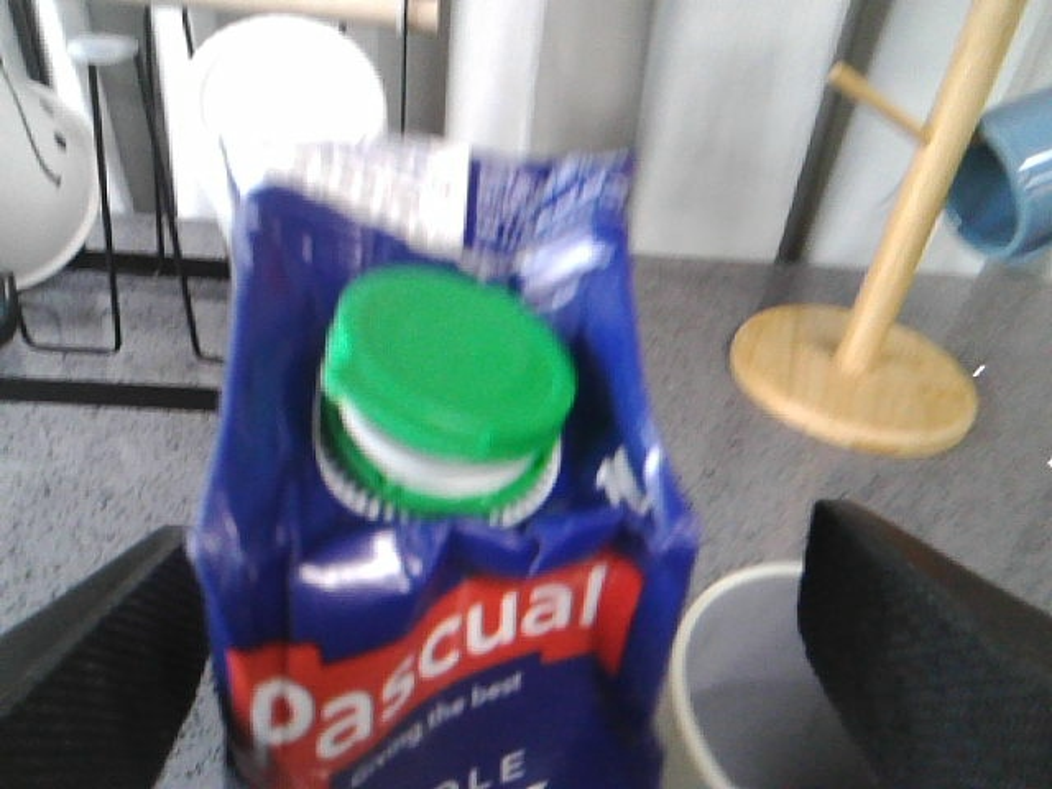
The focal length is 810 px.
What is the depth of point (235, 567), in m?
0.083
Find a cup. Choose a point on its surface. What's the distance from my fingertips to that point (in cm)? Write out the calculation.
Where the fingertips would meet: pixel (523, 591), depth ≈ 11.6 cm
Cup: pixel (998, 201), depth ≈ 38.3 cm
Forward = object depth - fingertip depth = 38.3 - 11.6 = 26.7 cm
Right of the fingertips ≈ 22.1 cm
Down from the fingertips ≈ -10.8 cm
Straight-line distance = sqrt(forward^2 + right^2 + down^2) = sqrt(26.7^2 + 22.1^2 + (-10.8)^2) = 36.3 cm
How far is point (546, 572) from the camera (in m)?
0.095
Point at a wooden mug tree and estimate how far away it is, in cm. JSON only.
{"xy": [860, 382], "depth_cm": 44.1}
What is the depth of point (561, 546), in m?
0.094
